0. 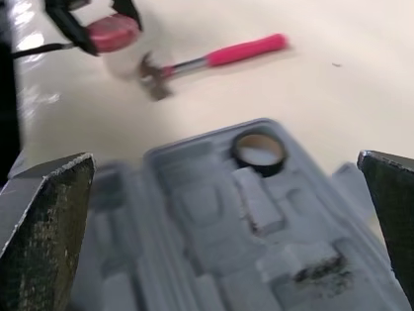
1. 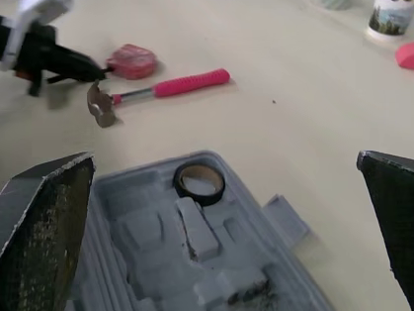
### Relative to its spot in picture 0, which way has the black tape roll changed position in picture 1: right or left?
left

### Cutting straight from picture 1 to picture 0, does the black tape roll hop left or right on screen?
right

